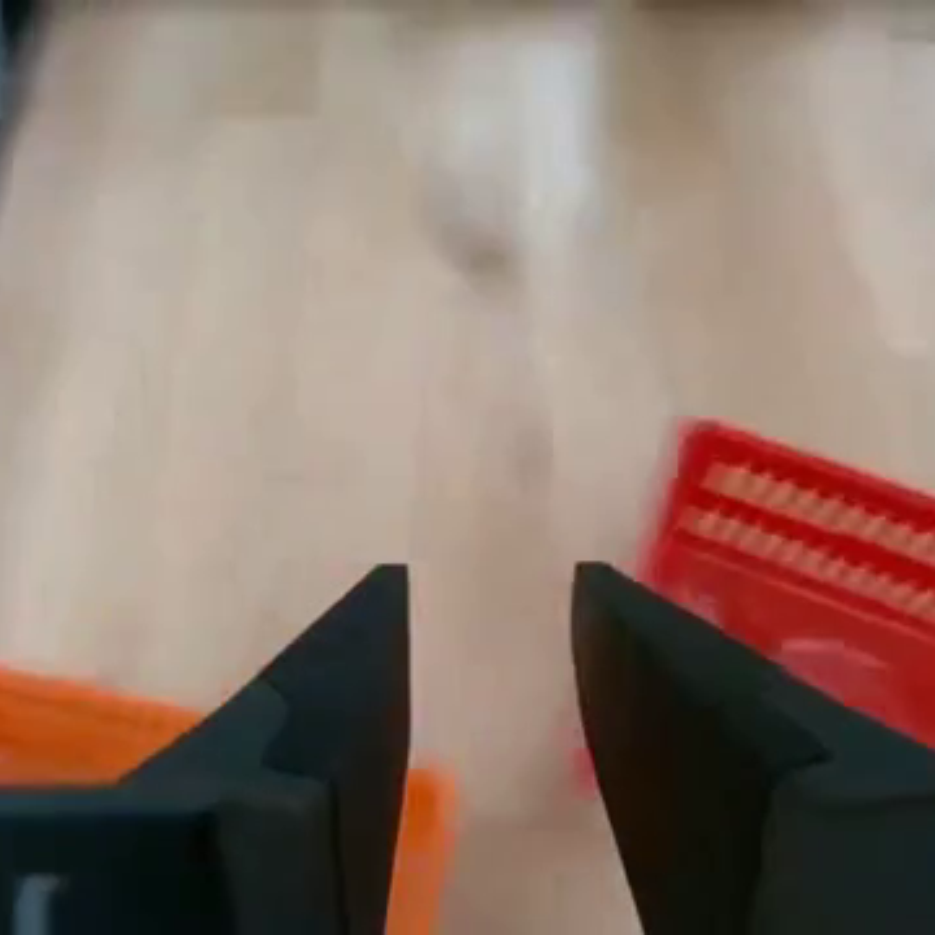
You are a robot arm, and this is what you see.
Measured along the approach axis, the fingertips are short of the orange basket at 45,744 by 83 mm.
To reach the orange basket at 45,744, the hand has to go left.
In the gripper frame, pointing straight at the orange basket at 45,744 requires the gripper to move down.
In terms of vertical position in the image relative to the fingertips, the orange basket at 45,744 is further down.
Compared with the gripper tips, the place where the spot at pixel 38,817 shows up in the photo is lower.
